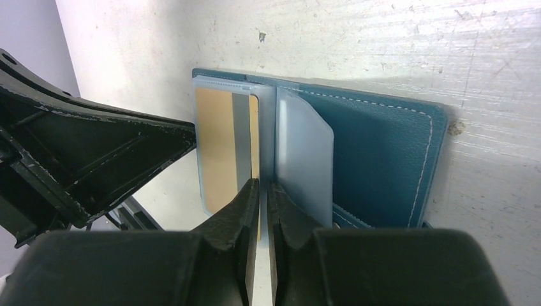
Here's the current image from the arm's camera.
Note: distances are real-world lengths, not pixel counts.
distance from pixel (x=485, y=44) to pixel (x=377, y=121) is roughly 3.8 centimetres
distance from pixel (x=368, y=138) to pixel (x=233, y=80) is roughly 8.3 centimetres
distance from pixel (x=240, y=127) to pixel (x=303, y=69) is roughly 4.8 centimetres
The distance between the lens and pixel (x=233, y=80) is 15.5 centimetres.
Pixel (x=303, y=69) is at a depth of 12.4 centimetres.
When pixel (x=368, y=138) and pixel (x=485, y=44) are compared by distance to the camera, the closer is pixel (x=485, y=44).
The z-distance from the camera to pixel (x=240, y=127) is 15.1 centimetres.
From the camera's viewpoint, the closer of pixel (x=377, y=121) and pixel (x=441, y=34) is pixel (x=441, y=34).
